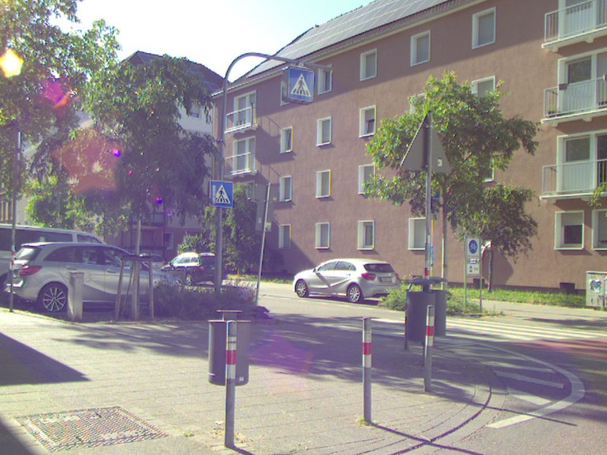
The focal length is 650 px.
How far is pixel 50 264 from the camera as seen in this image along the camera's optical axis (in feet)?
44.3

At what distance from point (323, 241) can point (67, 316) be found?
25.1m

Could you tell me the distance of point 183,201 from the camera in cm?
1141

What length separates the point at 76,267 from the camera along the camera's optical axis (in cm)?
1386

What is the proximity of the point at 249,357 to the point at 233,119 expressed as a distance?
120 ft

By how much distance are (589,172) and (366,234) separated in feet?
38.6

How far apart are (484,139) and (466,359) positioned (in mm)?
11303

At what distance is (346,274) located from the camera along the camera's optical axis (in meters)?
22.0

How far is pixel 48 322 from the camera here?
1037cm

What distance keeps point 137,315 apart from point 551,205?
18861 mm

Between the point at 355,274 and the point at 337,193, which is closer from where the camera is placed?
the point at 355,274

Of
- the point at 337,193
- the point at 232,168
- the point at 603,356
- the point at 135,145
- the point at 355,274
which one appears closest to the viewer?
the point at 603,356

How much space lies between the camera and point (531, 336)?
1238 centimetres

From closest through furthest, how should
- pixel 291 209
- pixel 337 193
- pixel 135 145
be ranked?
pixel 135 145
pixel 337 193
pixel 291 209

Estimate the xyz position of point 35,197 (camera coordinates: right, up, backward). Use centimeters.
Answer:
(-1973, 214, -4549)

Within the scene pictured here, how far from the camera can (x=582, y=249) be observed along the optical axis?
25.6m

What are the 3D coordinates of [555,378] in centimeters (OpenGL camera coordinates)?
(287, -169, -800)

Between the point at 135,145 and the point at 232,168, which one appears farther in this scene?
the point at 232,168

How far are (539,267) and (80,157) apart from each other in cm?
1944

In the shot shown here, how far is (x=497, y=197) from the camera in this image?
981 inches

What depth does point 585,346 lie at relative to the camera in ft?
36.1

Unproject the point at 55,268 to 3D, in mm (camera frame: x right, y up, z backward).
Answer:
(-5430, -865, -13551)

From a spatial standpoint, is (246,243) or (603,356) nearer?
(603,356)
